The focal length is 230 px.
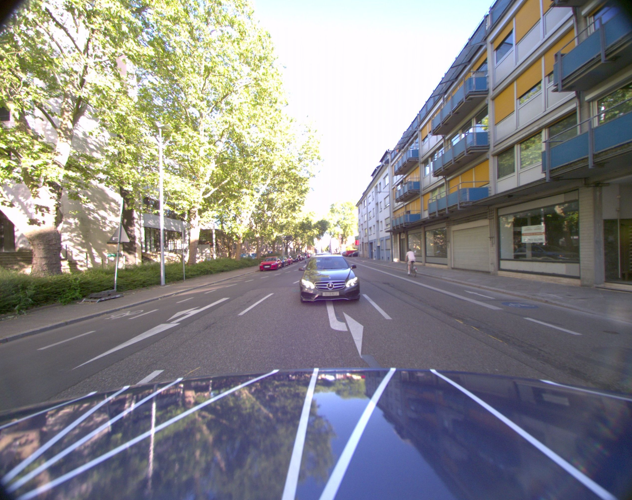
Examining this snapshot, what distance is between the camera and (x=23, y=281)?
6.90 metres

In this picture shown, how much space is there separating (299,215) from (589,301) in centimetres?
3872

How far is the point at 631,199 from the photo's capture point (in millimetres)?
7319

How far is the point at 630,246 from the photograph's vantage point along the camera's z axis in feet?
22.8

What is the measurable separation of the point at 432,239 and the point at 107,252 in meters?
26.1

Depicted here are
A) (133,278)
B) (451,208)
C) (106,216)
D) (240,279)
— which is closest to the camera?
(133,278)

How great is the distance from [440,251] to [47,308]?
26570 mm

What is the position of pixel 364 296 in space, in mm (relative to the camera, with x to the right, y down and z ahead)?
(1809, 1720, 8320)

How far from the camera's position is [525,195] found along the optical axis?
9.03 meters

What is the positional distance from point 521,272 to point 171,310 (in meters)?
14.2

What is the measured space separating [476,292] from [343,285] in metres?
6.02

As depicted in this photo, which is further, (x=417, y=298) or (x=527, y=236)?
(x=527, y=236)

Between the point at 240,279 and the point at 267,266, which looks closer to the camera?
the point at 240,279

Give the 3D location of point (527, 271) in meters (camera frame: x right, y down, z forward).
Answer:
(9.07, 0.92, 9.62)

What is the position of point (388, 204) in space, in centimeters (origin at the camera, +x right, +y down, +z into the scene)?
(958, -587, 2969)

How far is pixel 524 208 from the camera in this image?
31.8ft

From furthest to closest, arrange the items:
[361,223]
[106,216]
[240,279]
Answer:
[361,223], [106,216], [240,279]

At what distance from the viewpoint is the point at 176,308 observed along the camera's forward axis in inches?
308

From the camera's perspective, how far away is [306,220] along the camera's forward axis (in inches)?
1723

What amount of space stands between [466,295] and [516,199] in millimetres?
4976

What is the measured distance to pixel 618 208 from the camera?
7.07 m

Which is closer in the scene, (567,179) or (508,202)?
(567,179)

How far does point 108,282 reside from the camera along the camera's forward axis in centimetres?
961
